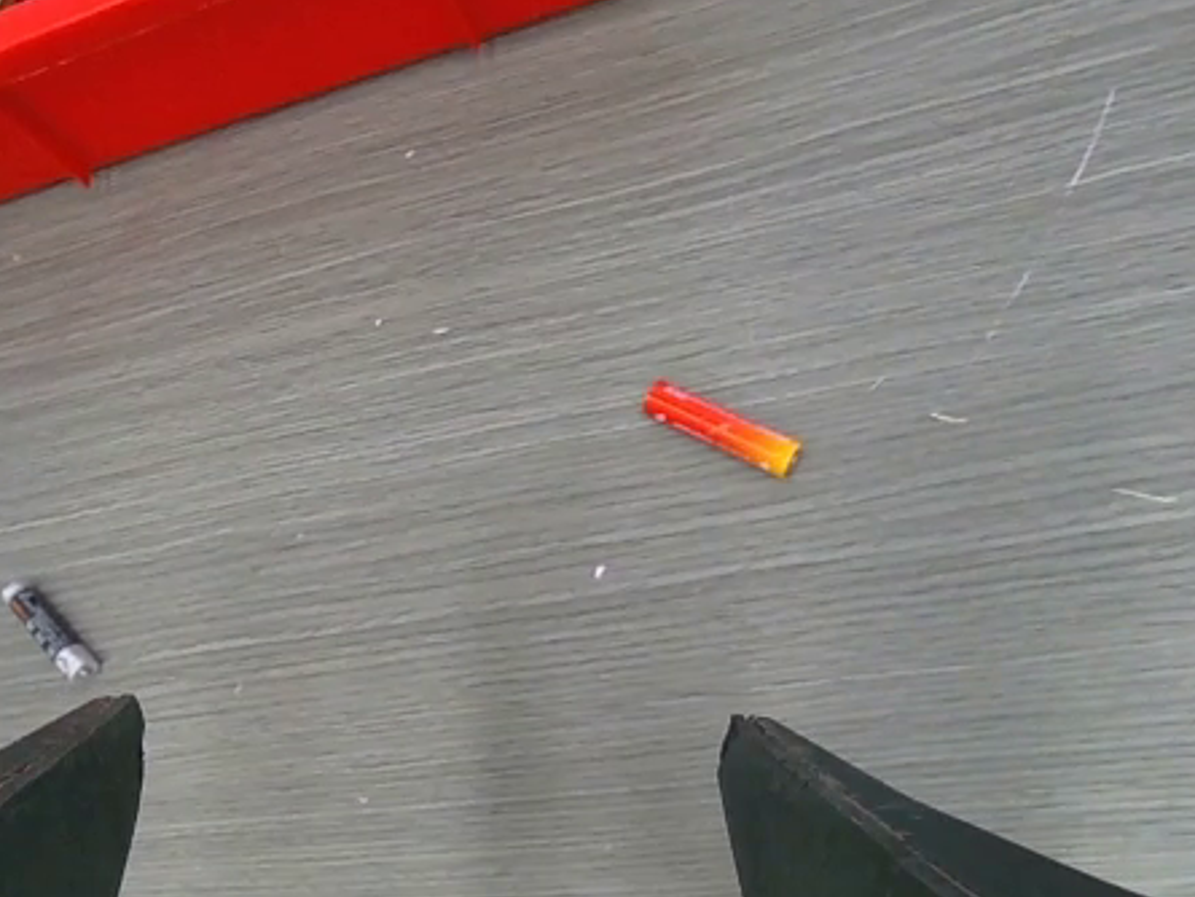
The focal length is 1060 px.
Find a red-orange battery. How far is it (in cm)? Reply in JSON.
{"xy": [721, 425], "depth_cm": 27.3}
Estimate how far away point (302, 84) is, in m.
0.338
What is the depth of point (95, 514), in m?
0.346
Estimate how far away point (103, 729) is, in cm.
13.5
